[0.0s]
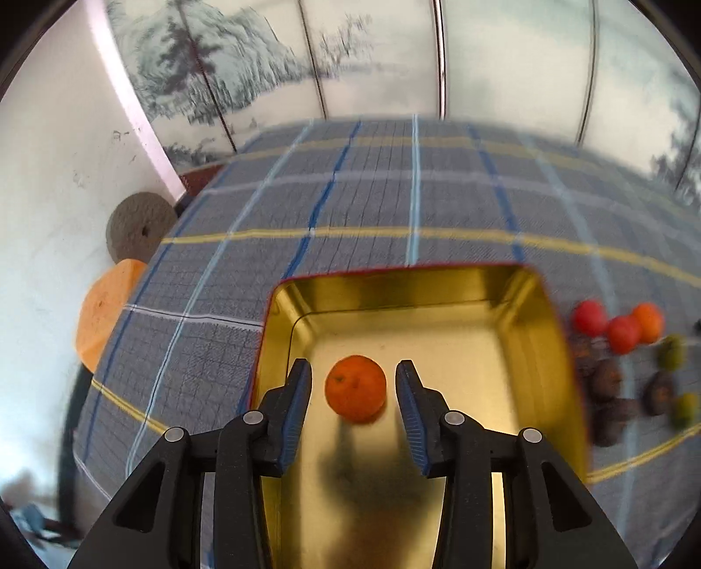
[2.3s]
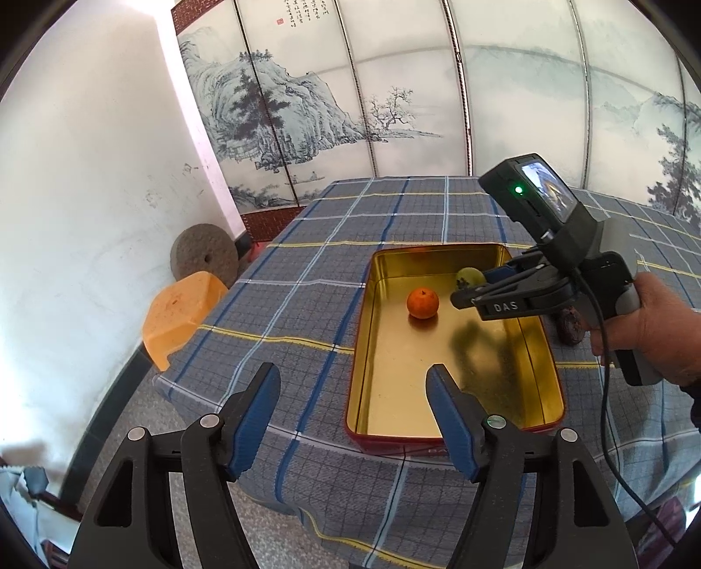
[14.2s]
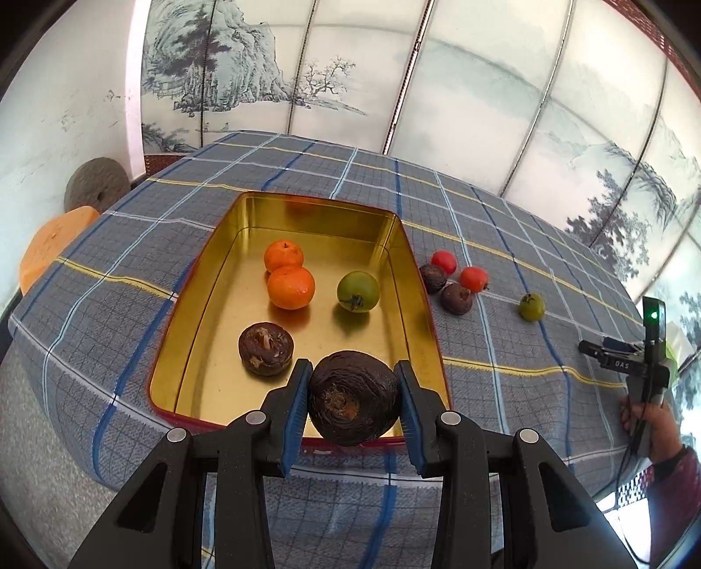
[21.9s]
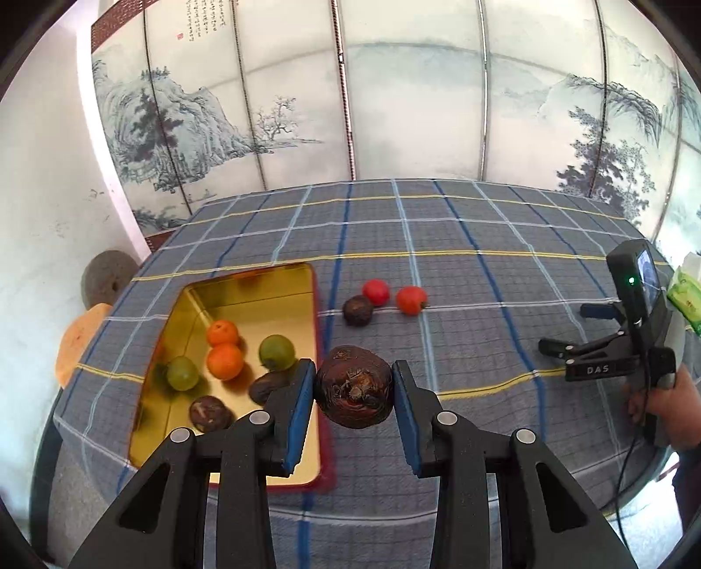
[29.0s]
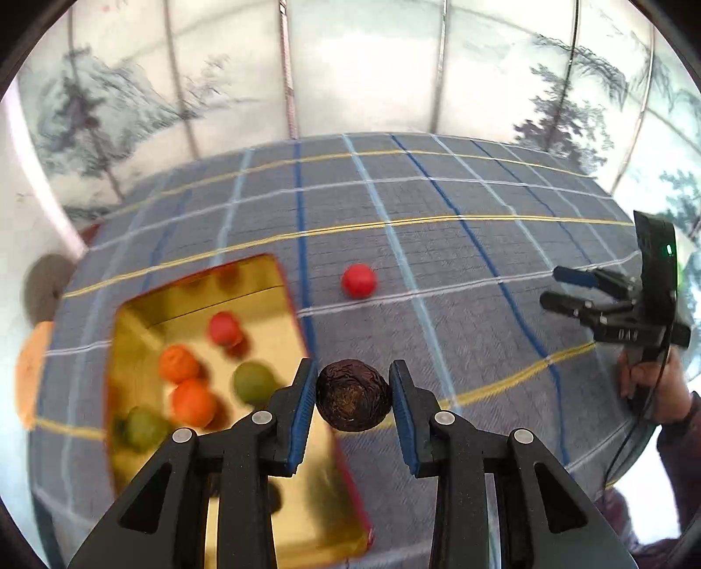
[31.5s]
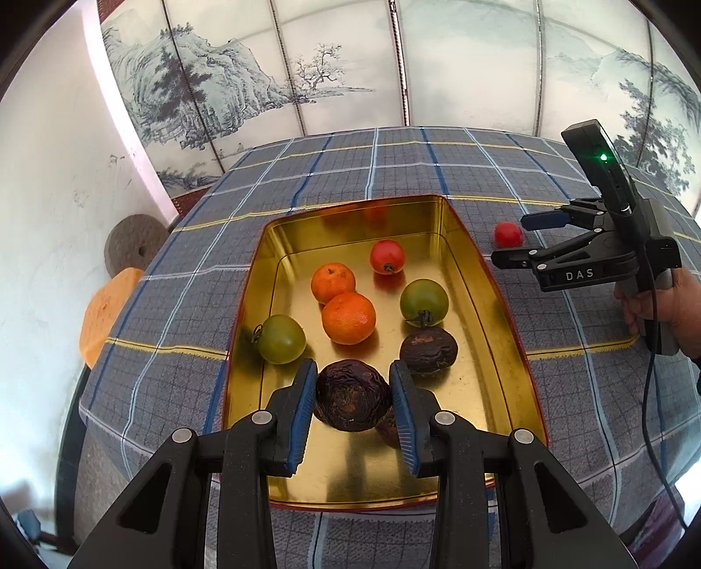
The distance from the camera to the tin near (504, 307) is 15.0 cm.
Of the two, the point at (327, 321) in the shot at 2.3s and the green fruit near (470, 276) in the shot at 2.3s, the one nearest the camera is the green fruit near (470, 276) in the shot at 2.3s.
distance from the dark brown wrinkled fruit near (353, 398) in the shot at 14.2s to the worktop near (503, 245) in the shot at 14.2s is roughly 43.8 cm
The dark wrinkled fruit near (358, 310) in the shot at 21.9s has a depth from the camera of 28.2 cm.
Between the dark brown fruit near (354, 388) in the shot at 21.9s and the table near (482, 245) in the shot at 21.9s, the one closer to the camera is the dark brown fruit.
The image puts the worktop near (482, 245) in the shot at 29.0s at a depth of 30.2 cm.
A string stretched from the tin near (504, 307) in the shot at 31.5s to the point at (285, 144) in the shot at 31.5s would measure 61.6 cm.
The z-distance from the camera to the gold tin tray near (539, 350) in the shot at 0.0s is 14.3 cm.
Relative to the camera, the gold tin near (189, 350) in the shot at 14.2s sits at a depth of 17.6 cm.
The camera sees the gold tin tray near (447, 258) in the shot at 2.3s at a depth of 33.3 cm.
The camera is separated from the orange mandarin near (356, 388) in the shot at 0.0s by 14.5 cm.
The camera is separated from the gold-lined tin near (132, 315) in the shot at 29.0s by 20.0 cm.
